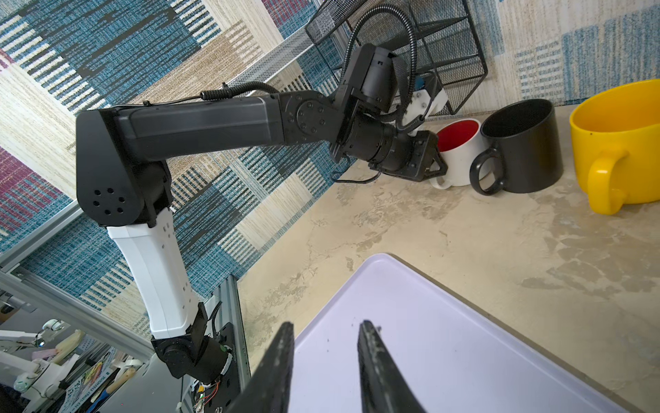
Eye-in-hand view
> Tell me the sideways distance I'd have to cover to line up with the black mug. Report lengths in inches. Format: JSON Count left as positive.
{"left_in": -10.3}
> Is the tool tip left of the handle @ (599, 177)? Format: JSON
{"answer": true}
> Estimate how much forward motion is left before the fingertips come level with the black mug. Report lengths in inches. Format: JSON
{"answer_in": 9.3}
